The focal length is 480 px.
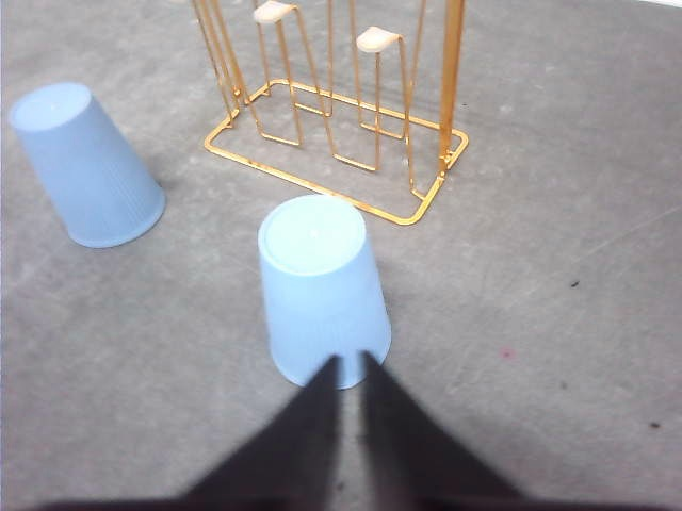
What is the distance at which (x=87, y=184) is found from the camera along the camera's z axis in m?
0.351

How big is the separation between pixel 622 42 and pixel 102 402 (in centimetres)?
60.9

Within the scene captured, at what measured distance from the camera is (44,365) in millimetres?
331

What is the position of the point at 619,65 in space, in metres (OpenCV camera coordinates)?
(0.282, -0.198, 0.508)

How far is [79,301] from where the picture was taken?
364 mm

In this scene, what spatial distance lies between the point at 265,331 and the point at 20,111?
8.77 inches

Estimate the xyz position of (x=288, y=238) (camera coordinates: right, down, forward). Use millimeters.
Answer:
(-32, -8, 251)

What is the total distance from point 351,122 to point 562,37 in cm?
27.4

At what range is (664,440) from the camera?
10.93 inches

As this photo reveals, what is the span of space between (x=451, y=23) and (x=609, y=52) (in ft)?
0.998

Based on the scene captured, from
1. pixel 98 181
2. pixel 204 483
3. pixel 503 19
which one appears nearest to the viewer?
pixel 204 483

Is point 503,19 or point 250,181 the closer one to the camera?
point 250,181

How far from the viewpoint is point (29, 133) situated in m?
0.318

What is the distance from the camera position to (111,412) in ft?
1.010

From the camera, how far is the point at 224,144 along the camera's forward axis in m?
0.469

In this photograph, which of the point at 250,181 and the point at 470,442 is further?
the point at 250,181

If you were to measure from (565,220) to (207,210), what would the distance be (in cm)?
29.5

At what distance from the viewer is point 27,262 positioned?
39.1 cm

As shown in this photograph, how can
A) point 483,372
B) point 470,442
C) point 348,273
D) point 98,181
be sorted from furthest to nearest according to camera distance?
point 98,181 > point 483,372 > point 470,442 > point 348,273

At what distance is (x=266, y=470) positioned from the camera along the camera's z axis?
73 mm

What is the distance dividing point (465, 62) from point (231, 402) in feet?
1.403

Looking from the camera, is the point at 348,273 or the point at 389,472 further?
the point at 348,273

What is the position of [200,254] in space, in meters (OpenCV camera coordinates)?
(-0.119, 0.001, 0.385)
